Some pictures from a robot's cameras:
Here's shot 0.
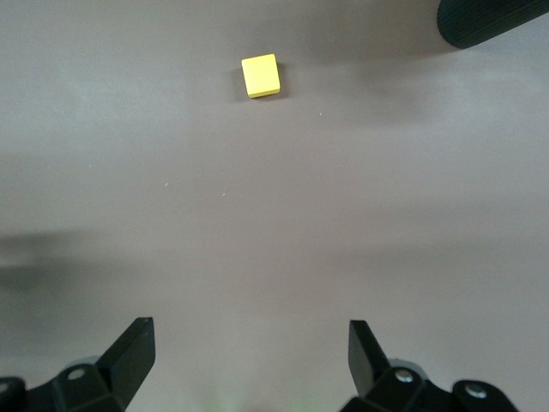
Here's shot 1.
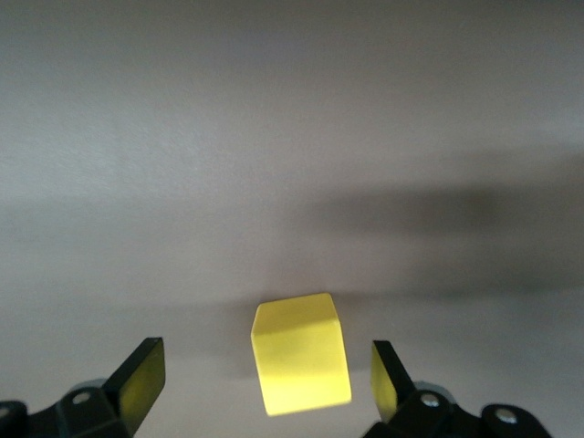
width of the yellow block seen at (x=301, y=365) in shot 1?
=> roughly 1.9 inches
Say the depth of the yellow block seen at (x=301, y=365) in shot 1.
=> Looks like 7.6 inches.
